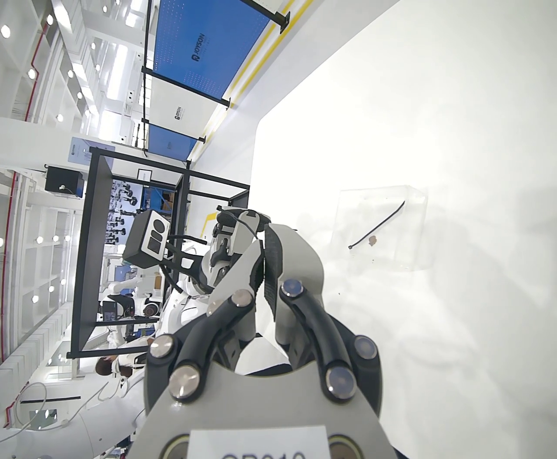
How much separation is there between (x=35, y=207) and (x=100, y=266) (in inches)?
170.15

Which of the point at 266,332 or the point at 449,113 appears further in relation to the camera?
the point at 266,332

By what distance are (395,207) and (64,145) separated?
4992mm

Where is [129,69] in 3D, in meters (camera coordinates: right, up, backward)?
(-2.628, 3.276, -3.678)

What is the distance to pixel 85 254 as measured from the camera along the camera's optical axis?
2.412 ft

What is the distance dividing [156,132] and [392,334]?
15.776 feet

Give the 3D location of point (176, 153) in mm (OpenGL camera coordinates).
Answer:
(-1993, 1860, -4478)

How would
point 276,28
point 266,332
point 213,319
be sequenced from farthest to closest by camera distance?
1. point 276,28
2. point 266,332
3. point 213,319

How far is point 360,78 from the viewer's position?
326mm

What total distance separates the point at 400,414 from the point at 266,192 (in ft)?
1.610

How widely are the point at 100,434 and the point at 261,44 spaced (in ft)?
10.137

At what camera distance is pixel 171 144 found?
13.776 ft

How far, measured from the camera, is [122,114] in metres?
4.173

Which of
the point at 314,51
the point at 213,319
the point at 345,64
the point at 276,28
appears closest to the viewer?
the point at 213,319

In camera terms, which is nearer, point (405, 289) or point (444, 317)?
point (444, 317)

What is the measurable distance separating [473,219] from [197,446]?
275 mm

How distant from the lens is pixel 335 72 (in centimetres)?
38.2

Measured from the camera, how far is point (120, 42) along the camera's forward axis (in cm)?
309.5

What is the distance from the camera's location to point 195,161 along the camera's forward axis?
14.899 ft

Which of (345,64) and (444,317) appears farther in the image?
(345,64)

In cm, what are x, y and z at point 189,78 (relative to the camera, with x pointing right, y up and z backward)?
(-103.1, 214.5, -261.2)

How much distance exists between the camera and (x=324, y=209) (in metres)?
0.375

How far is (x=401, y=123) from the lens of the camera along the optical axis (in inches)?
10.35
